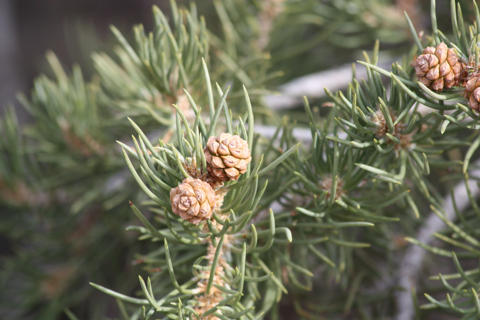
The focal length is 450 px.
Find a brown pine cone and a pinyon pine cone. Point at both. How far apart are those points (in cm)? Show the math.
Brown pine cone: at (227, 156), depth ≈ 19.1 cm
Pinyon pine cone: at (438, 67), depth ≈ 19.9 cm
Difference in the image plane ≈ 10.2 cm
Depth difference = 19.9 - 19.1 = 0.8 cm
Distance = sqrt(difference in the image plane^2 + depth difference^2) = sqrt(10.2^2 + 0.8^2) = 10.2 cm
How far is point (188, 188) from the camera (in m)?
0.190
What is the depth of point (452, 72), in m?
0.203
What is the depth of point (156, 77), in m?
0.276
